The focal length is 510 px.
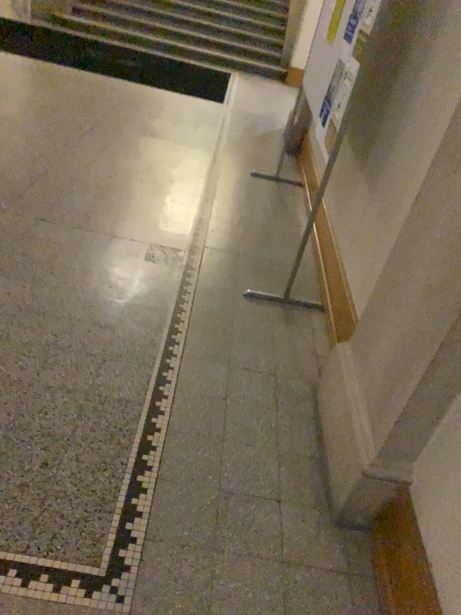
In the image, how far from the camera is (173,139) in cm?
434

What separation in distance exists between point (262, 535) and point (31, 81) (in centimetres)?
491

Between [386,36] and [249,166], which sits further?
[249,166]

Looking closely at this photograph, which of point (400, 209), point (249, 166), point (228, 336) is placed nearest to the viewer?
point (400, 209)

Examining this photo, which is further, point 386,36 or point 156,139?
point 156,139

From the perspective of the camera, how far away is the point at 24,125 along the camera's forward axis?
3869 millimetres

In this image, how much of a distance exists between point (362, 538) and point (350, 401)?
1.38 ft

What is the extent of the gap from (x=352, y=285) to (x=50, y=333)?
139 centimetres

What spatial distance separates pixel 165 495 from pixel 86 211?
189cm

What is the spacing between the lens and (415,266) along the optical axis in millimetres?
1488

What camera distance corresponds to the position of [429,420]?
1.35 metres

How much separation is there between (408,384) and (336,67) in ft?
6.78

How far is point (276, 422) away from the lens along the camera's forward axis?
1.89 metres

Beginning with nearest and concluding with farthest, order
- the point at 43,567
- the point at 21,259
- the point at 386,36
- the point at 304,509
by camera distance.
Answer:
1. the point at 43,567
2. the point at 304,509
3. the point at 21,259
4. the point at 386,36

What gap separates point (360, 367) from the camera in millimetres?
1734

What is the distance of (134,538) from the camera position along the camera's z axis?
1.40 metres

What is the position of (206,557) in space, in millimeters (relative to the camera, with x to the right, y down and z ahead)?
(-64, 711, 1410)

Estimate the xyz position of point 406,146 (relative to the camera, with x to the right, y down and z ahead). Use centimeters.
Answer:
(72, -64, 209)

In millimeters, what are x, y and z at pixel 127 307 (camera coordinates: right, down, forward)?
(-458, 29, 2270)

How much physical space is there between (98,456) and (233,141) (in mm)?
3683

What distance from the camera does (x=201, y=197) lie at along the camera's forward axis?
3.48m

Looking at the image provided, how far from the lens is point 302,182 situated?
400 cm

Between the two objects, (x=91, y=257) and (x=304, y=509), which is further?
(x=91, y=257)
